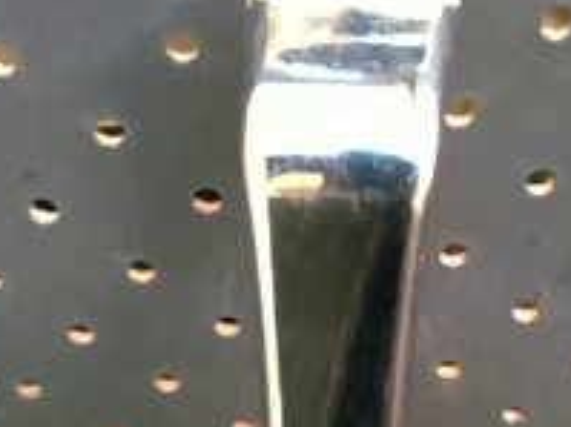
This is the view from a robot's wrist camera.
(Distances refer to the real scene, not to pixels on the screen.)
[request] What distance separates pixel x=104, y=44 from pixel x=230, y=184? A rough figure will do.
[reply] 0.03 m
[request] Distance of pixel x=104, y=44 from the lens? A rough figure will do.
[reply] 0.13 m
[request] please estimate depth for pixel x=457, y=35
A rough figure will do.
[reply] 0.13 m
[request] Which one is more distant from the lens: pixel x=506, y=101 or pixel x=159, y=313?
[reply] pixel x=159, y=313
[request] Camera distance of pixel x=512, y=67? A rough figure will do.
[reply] 0.13 m
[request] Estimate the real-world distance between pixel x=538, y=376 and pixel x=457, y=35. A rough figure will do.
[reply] 0.07 m
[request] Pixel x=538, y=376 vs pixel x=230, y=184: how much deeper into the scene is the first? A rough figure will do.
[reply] 0.02 m
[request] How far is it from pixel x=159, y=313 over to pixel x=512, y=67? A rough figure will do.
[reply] 0.07 m
